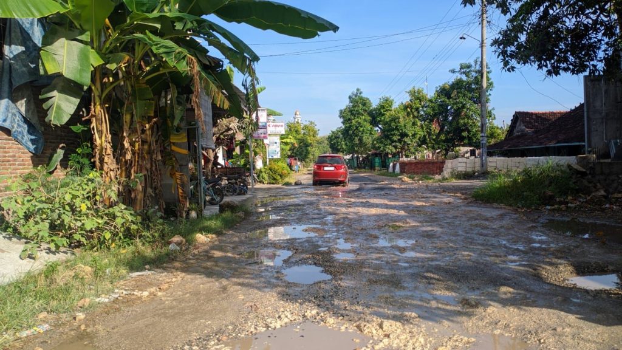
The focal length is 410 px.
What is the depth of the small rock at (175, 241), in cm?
694.9
